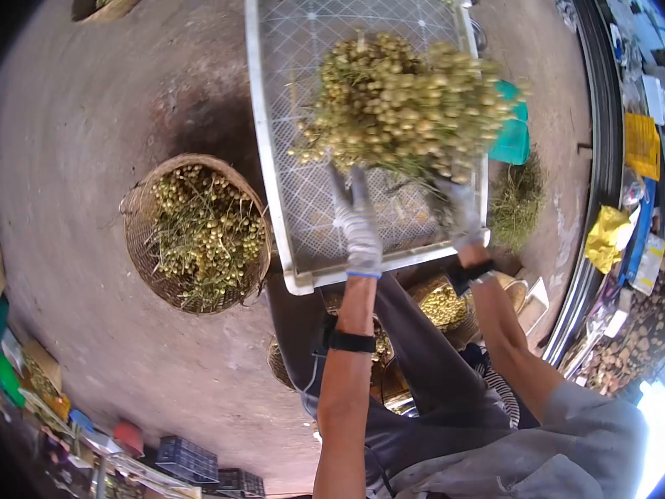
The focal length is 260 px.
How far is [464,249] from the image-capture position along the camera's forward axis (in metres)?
0.411

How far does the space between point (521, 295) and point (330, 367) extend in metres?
1.377

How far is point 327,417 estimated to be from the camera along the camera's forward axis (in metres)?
0.279

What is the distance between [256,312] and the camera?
103.5 centimetres

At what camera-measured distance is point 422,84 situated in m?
0.298

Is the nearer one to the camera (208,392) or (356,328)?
(356,328)

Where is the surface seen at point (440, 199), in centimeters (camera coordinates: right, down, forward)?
(18.1, -8.4, 39.5)

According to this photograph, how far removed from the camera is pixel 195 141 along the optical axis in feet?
2.428

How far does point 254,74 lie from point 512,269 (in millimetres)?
1579

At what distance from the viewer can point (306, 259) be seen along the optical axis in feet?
2.090

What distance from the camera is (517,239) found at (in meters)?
1.053

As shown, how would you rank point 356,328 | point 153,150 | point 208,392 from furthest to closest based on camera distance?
point 208,392
point 153,150
point 356,328

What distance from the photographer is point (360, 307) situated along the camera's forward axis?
337mm

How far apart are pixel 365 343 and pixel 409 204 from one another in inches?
17.01

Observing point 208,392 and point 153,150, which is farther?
point 208,392

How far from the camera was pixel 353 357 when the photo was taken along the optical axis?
1.035 feet

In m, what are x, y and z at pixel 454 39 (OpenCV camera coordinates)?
(0.329, -0.584, 0.463)

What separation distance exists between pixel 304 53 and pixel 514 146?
87.4 cm

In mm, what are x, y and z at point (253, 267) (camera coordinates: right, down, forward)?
(-264, 62, 823)

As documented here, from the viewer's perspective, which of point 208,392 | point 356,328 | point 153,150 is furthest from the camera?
point 208,392

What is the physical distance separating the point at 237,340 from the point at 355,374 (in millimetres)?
923

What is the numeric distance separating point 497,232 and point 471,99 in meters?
1.007
